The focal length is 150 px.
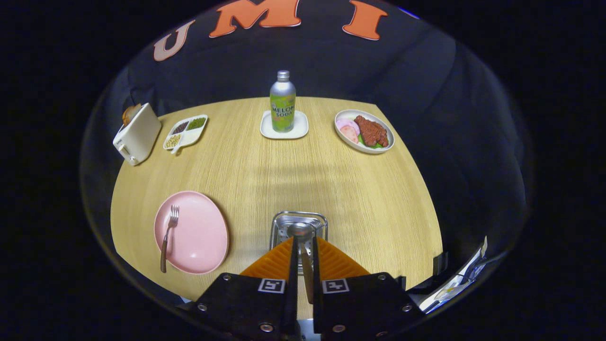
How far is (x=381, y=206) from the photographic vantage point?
32.5 centimetres

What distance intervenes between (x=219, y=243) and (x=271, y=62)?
0.686 meters

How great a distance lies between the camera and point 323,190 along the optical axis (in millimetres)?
337

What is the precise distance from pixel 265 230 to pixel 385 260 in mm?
263

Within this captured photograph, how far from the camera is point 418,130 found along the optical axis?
1.739 feet

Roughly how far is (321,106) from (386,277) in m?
0.594

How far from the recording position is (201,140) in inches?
15.40

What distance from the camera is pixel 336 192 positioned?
0.337m

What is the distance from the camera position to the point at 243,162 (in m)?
0.362

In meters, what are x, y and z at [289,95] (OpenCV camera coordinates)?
(-0.040, -0.212, 0.307)

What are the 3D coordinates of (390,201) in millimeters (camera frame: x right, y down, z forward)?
(203, 70, 332)

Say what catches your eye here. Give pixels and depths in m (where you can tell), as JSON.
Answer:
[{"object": "spoon", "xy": [303, 246]}, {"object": "white toaster", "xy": [138, 133]}, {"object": "food plate", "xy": [363, 131], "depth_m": 0.418}, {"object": "soda bottle", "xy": [282, 102], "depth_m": 0.319}, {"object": "wire cutlery holder", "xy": [299, 222]}, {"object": "white square coaster", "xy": [301, 128], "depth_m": 0.441}]

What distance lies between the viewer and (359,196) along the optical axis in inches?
13.22

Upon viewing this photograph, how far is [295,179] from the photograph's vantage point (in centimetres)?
34.7

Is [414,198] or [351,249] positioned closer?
[351,249]

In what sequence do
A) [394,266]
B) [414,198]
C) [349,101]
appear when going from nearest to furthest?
[394,266] → [414,198] → [349,101]

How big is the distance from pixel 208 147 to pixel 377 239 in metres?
0.514

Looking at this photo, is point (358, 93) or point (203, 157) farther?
point (358, 93)
